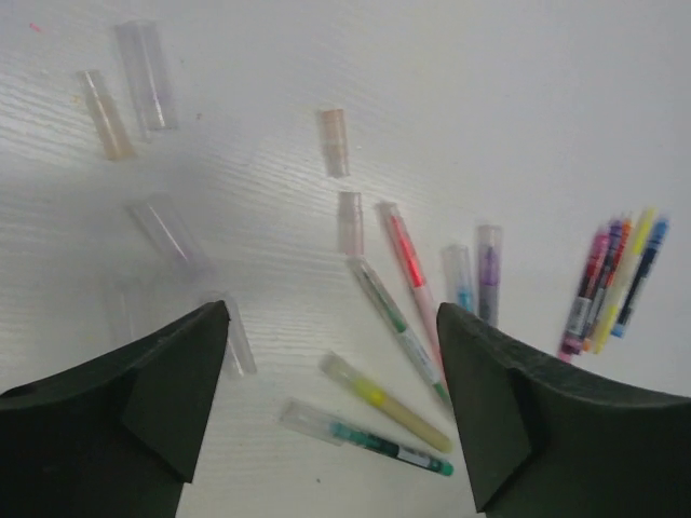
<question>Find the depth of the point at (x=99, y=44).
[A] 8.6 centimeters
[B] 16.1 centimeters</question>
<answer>B</answer>
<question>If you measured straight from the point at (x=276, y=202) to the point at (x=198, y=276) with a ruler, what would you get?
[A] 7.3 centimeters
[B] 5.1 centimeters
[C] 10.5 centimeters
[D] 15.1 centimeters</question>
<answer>B</answer>
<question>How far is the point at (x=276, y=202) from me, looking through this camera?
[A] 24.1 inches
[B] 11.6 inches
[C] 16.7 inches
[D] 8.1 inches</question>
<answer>D</answer>
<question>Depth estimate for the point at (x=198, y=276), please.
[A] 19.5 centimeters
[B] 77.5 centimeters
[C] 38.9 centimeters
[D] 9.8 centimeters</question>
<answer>A</answer>
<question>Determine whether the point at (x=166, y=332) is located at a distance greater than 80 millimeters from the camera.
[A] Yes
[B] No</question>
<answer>A</answer>
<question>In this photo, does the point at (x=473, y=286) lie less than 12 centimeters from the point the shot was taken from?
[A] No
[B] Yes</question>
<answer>A</answer>
